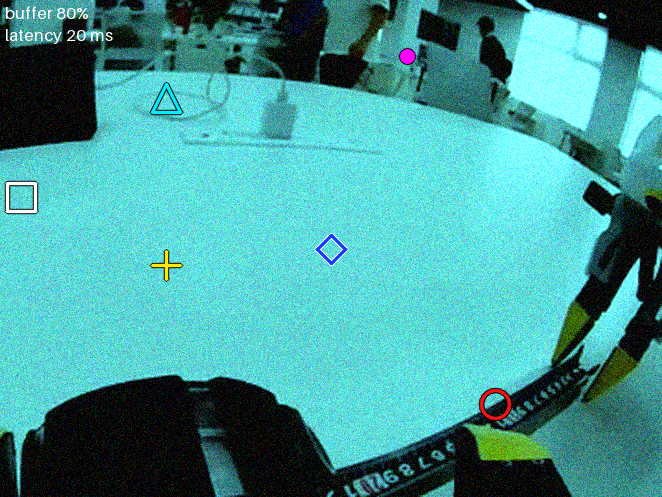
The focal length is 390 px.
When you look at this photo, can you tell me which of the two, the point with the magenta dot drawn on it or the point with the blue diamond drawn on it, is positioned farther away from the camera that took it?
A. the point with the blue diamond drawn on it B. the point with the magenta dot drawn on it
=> B
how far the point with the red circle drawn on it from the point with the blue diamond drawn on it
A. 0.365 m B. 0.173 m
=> B
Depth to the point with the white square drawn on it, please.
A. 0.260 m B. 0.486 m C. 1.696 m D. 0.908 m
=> A
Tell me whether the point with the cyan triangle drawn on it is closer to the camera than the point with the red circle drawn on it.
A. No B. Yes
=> A
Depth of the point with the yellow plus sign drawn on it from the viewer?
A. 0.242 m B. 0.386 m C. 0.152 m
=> A
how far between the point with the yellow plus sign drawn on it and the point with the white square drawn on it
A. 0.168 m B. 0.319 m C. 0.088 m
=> A
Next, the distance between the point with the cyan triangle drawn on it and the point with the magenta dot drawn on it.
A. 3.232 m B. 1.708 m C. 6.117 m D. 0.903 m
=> C
